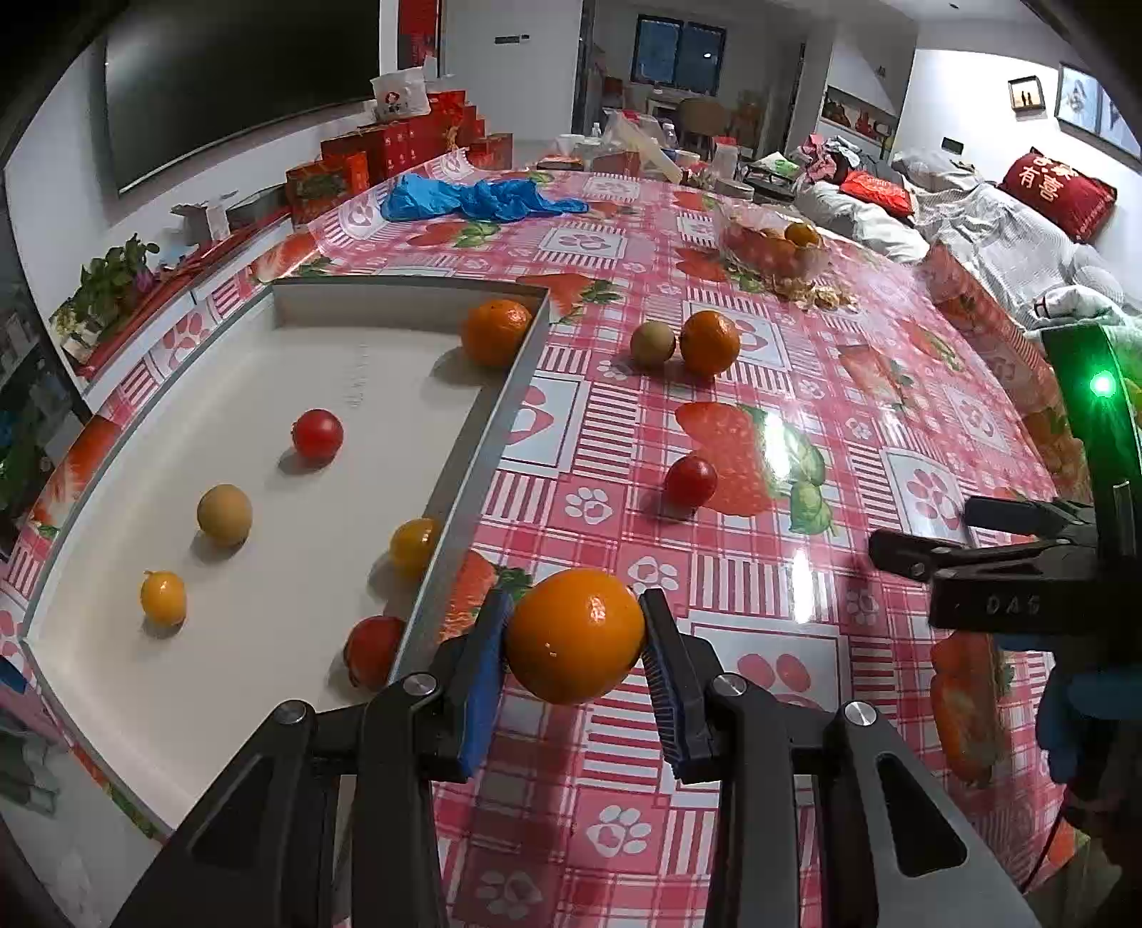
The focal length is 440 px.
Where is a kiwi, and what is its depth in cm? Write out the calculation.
Position in the image: (652, 345)
Endpoints: (631, 338), (674, 352)
Size in pixels = √((674 − 631)² + (352 − 338)²) = 45 px
Actual size ≈ 2.5 cm
Depth = focal length × actual size ÷ size in pixels = 440 × 2.5 ÷ 45 = 24.4 cm
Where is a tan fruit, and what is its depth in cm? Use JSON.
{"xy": [223, 515], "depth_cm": 13.5}
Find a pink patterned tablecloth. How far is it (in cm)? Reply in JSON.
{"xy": [714, 572], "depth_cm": 16.7}
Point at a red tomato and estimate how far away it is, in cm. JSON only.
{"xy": [318, 434], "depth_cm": 16.8}
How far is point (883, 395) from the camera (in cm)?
25.8
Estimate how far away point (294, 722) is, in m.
0.060
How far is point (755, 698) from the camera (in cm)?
7.1
